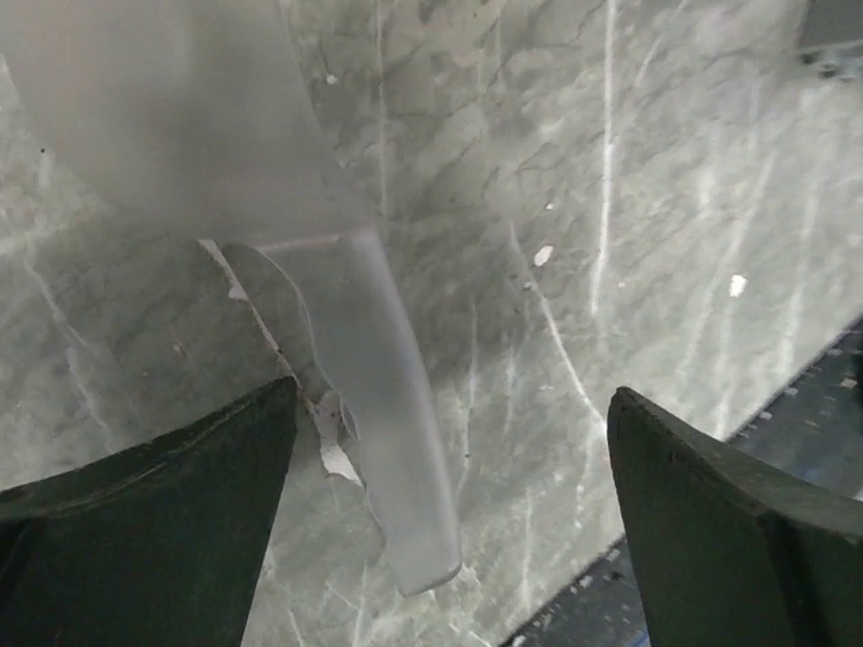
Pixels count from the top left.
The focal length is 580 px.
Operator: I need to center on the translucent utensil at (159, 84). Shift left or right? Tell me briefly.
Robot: Relative to the end effector, the translucent utensil at (159, 84) falls on the left.
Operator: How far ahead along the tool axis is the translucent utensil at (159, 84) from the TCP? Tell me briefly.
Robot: The approach-axis offset between the TCP and the translucent utensil at (159, 84) is 3.5 centimetres.
